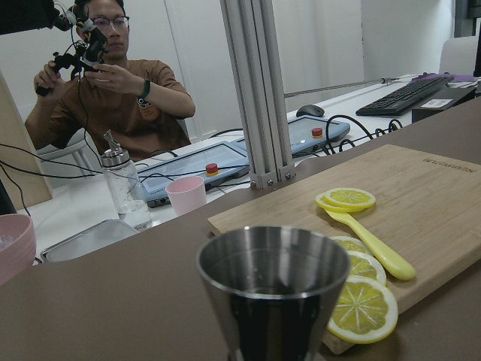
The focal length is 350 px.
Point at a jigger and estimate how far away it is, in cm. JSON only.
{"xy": [274, 280], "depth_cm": 18.3}
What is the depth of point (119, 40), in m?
1.307
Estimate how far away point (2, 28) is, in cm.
83.5
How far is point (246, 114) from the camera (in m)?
0.486
